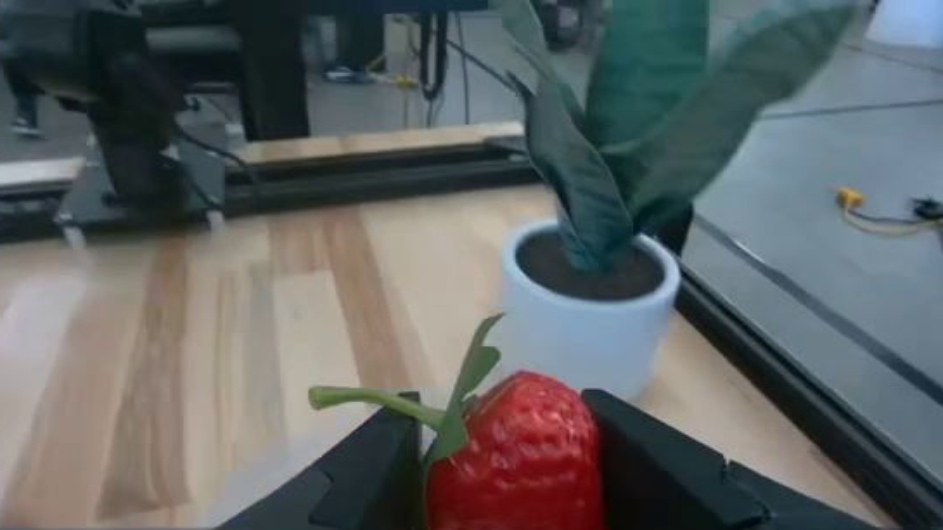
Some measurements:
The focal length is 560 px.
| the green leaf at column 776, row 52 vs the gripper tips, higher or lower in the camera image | higher |
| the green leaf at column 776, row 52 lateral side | right |
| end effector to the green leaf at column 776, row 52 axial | 0.082 metres |
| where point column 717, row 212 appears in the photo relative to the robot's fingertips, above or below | above |
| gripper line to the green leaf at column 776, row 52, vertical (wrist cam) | up: 0.070 metres |
